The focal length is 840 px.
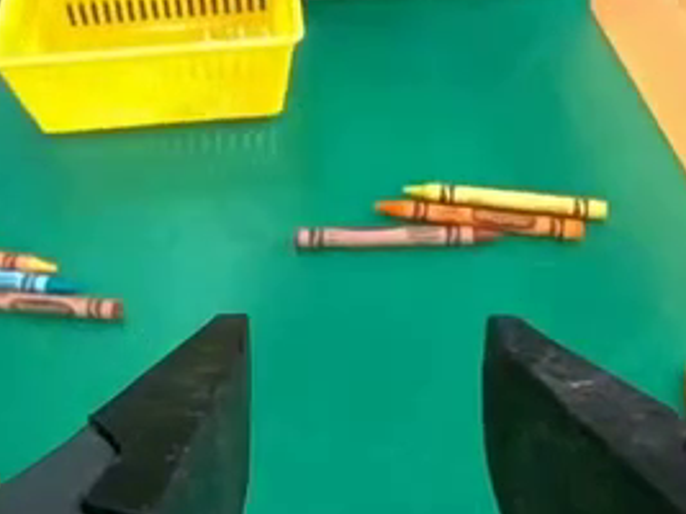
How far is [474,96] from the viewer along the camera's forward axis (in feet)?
1.48

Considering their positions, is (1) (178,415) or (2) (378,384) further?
(2) (378,384)

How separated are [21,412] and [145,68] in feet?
0.56

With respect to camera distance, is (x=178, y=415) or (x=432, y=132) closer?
(x=178, y=415)

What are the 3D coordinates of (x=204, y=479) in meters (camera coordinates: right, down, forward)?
(-0.012, 0.019, 0.073)

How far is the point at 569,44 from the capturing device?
47.7 cm

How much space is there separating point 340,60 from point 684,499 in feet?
1.41

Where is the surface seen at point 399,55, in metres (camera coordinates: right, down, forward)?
(0.032, -0.115, 0.476)

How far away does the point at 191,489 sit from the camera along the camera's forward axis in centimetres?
6.8

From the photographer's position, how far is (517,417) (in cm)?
9.4

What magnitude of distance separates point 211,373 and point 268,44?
32.7 centimetres

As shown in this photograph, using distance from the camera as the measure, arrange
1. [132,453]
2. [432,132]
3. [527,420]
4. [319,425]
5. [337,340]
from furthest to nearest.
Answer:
[432,132]
[337,340]
[319,425]
[527,420]
[132,453]

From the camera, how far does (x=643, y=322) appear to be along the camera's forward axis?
1.156 feet

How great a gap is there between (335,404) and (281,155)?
14.6cm

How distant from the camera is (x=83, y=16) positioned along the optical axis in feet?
1.57

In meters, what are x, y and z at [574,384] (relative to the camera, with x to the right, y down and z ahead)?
(0.023, 0.013, 0.087)

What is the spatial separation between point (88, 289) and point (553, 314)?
0.20 m

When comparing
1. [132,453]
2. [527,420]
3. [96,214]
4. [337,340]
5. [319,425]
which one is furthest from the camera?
[96,214]

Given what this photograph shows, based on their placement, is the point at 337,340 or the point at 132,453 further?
the point at 337,340

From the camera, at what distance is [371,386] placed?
0.33m

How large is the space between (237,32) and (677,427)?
1.444 feet

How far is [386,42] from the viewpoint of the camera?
0.48 m

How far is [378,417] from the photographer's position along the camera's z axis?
32.5 centimetres
